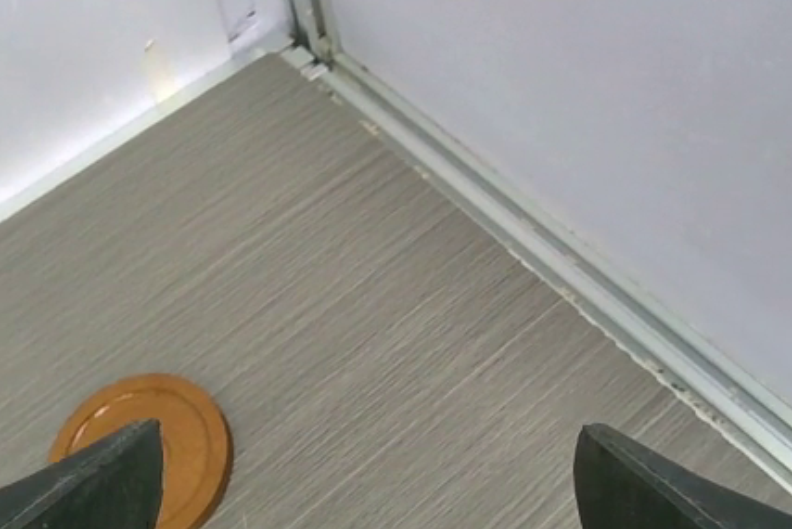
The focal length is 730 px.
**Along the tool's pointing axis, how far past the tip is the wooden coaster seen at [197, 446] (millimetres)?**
144

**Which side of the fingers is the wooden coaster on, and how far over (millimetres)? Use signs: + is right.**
-100

